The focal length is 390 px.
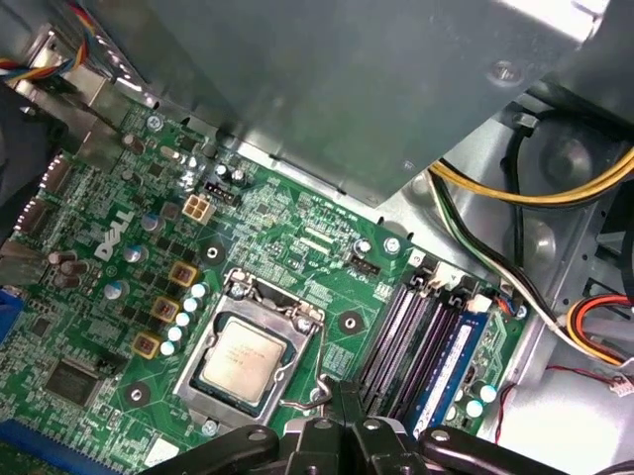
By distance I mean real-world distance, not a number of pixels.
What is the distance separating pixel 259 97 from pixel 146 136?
0.279 ft

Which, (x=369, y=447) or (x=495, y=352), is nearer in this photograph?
(x=369, y=447)

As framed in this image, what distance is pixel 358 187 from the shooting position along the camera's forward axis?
186mm

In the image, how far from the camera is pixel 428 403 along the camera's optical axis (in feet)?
0.570

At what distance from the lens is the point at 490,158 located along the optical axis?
0.704ft

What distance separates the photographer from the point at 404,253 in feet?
0.644

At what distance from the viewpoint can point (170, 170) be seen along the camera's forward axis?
0.193 metres

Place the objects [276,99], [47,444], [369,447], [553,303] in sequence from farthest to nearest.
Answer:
1. [553,303]
2. [47,444]
3. [276,99]
4. [369,447]

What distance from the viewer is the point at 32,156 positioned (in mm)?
133

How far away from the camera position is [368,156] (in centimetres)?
14.3

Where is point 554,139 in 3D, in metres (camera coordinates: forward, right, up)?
(0.218, 0.133, 0.058)

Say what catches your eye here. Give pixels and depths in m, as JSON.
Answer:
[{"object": "grey power supply box", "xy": [326, 79], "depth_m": 0.105}]

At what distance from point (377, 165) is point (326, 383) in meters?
0.105

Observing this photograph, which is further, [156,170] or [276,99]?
[156,170]

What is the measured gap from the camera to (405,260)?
197 millimetres

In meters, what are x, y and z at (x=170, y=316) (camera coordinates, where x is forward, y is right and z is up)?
(0.181, -0.068, -0.034)

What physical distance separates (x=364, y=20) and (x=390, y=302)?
5.54 inches

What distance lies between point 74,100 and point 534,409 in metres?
0.268
